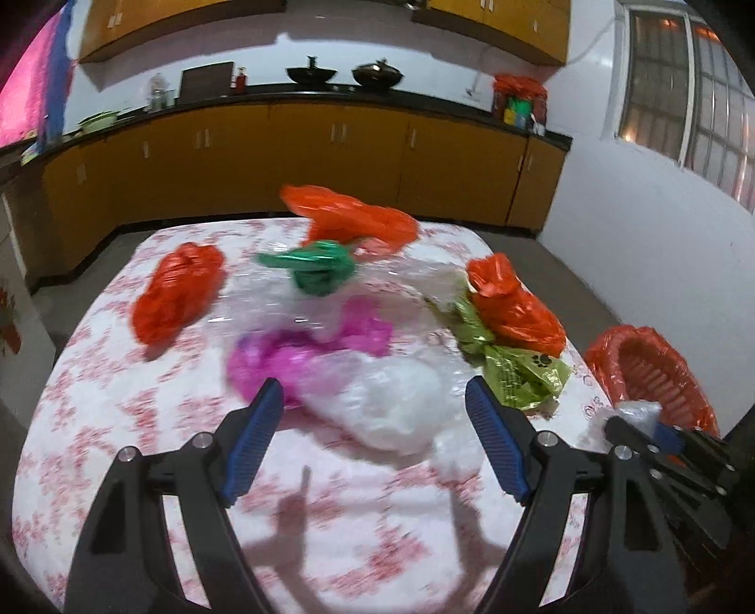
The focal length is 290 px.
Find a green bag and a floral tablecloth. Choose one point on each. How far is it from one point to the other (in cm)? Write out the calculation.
Green bag: pixel (320, 268), depth ≈ 16.7 cm
Floral tablecloth: pixel (141, 424), depth ≈ 14.3 cm
Difference in the image plane ≈ 17.0 cm
Depth difference = 16.7 - 14.3 = 2.4 cm
Distance = √(difference in the image plane² + depth difference²) = √(17.0² + 2.4²) = 17.2 cm
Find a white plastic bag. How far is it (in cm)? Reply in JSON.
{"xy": [387, 401], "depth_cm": 15.0}
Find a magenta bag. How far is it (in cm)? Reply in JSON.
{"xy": [306, 345], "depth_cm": 17.0}
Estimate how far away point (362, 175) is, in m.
1.498
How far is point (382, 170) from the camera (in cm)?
149.6
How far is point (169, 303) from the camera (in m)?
0.201
